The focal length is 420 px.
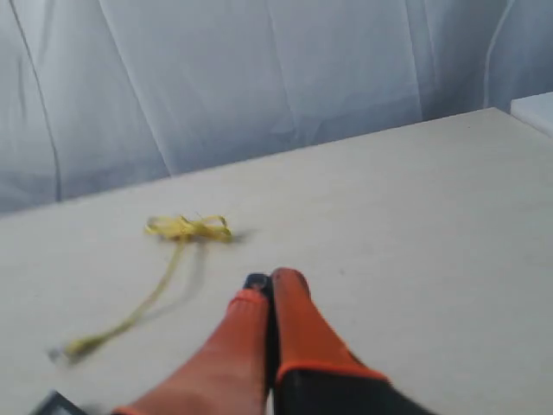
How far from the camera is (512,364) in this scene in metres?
0.307

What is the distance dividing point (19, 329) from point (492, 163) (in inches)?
23.05

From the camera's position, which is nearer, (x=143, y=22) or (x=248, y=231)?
(x=248, y=231)

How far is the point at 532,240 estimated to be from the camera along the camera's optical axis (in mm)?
409

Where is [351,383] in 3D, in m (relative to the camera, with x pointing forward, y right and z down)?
(0.067, 0.012, 0.030)

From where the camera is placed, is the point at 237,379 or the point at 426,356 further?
the point at 426,356

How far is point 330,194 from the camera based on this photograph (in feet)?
1.838

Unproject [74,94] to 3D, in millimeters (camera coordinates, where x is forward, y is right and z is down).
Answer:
(711, -332, -157)

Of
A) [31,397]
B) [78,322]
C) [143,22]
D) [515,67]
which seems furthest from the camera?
[515,67]

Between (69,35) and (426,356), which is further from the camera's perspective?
(69,35)

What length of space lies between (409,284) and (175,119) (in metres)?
0.502

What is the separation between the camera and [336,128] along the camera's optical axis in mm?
766

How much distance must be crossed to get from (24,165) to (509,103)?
2.862 feet

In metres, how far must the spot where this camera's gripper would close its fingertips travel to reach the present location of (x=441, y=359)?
0.257

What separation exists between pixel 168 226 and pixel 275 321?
47.6 centimetres

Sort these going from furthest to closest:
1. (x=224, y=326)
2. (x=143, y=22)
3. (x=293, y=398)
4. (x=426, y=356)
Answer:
(x=143, y=22), (x=426, y=356), (x=224, y=326), (x=293, y=398)

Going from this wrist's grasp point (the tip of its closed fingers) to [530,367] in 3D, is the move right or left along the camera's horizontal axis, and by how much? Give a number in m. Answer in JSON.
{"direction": "right", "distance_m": 0.180}

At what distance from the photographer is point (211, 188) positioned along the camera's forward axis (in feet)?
2.131

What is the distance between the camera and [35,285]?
20.80 inches

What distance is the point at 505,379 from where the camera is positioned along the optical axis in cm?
29.9

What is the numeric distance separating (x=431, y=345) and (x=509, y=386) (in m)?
0.058

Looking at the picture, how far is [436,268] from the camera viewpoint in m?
0.406

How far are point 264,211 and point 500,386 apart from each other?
0.331 m

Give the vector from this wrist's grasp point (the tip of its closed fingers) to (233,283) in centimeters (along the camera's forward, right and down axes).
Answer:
(32.9, -4.3, 6.7)

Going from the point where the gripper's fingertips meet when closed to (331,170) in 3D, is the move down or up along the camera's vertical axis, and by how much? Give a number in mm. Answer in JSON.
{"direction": "up", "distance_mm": 59}

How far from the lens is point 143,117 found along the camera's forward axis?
2.416ft

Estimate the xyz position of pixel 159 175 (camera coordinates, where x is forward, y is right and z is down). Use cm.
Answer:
(79.3, -21.6, -2.7)
